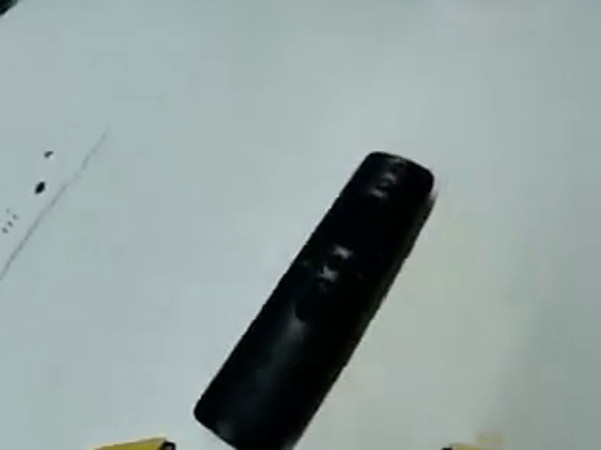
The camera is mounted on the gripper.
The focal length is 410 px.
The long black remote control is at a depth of six inches.
